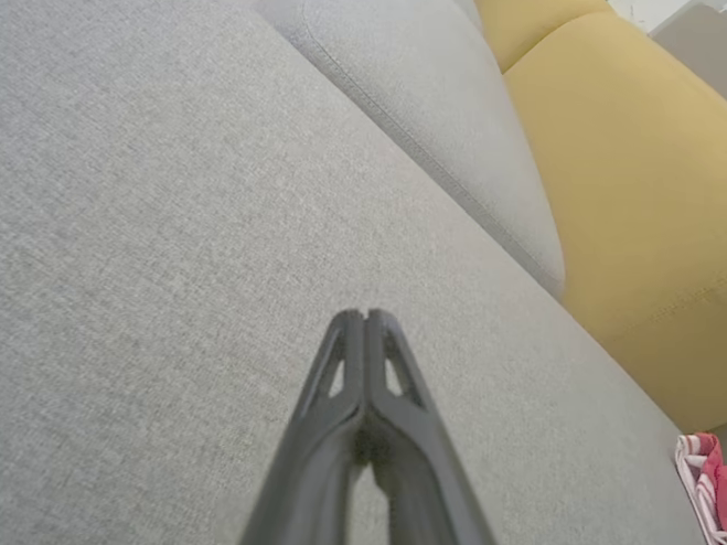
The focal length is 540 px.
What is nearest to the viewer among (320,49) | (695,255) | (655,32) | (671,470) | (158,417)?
(158,417)

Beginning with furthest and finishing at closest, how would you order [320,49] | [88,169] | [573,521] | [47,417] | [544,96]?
[544,96]
[320,49]
[573,521]
[88,169]
[47,417]

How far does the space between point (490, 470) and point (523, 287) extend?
0.762 feet

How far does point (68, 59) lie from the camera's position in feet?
0.736

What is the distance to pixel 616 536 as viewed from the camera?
329mm

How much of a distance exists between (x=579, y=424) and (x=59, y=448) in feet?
1.108

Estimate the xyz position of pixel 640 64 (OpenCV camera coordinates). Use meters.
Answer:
(0.584, -0.439, 1.133)

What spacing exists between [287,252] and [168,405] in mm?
99

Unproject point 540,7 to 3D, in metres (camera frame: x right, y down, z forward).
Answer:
(0.559, -0.842, 1.708)

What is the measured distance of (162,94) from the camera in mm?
253

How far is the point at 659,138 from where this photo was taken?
93.0 cm

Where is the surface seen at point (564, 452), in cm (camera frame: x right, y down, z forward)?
(12.7, 11.4, 33.9)

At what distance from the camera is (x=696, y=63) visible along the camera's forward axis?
1.518 metres

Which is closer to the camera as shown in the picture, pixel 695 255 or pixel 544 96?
pixel 695 255

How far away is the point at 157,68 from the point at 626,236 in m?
0.774

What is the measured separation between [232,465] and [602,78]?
1.255 metres

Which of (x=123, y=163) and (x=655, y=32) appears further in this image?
(x=655, y=32)

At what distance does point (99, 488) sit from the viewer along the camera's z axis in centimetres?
14.9

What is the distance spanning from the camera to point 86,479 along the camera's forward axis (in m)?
0.147

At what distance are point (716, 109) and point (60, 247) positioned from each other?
1.064 meters

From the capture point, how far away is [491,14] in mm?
1991

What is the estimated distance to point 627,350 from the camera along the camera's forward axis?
77.2cm

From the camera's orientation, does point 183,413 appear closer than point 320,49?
Yes
